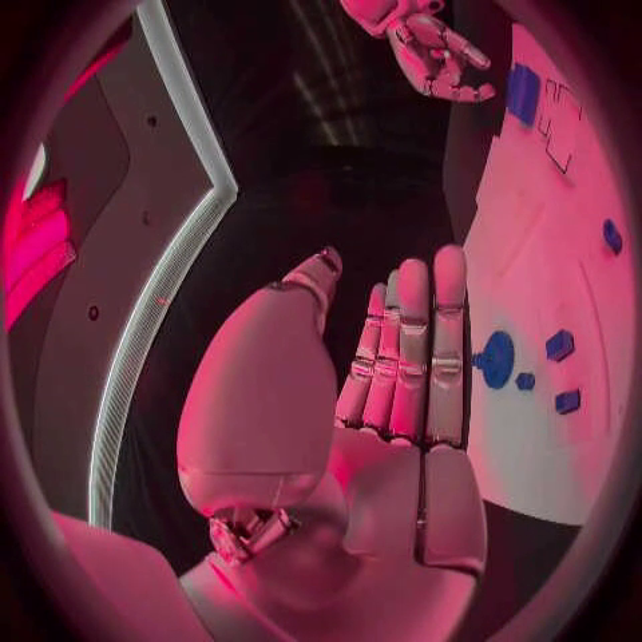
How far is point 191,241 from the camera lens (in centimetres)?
114.1

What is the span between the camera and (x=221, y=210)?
132.4 centimetres

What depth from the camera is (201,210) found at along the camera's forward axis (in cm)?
118.0

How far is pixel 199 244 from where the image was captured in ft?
3.932

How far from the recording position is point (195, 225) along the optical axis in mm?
1160
